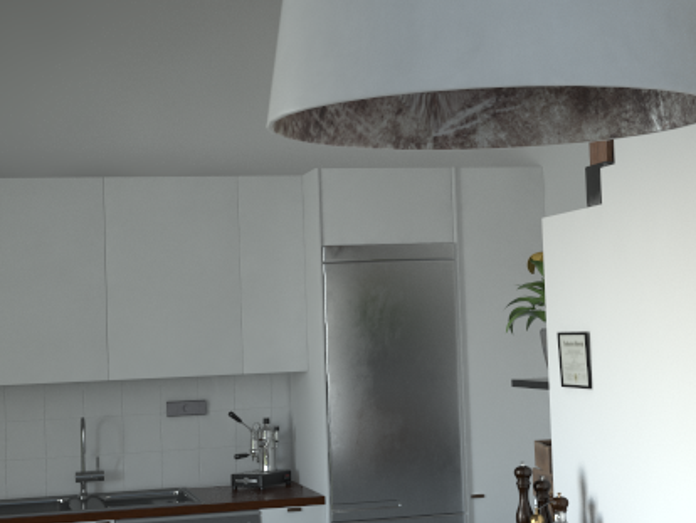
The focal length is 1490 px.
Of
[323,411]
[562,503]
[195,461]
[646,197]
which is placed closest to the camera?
[646,197]

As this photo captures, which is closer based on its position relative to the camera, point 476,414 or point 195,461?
point 476,414

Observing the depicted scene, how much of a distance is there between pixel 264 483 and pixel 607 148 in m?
2.96

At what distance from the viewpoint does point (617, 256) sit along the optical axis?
14.7ft

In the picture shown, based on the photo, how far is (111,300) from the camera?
6710 millimetres

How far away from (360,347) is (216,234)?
0.85 metres

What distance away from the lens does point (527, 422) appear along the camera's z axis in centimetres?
682

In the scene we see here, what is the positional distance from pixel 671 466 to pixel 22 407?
12.4 ft

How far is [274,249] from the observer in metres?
6.89

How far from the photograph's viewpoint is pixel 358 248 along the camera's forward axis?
6648mm

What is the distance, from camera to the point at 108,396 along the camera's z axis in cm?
714

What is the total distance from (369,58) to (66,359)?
487 cm

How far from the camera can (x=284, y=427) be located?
732cm

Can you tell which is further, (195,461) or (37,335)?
(195,461)

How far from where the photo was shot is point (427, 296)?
671 centimetres

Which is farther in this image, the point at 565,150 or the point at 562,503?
the point at 565,150

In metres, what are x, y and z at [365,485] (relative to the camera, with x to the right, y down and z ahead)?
(0.08, 0.98, 6.60)

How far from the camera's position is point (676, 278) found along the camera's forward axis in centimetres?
409

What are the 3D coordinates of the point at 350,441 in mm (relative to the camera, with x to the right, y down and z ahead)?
(13, 791, 6594)

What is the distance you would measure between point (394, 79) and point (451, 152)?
222 inches

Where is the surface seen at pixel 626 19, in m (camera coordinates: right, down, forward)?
(0.38, -0.33, 1.99)

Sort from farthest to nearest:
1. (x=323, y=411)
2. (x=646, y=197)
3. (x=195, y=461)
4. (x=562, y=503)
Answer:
(x=195, y=461) > (x=323, y=411) > (x=562, y=503) > (x=646, y=197)

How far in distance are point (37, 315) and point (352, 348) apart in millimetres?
1384
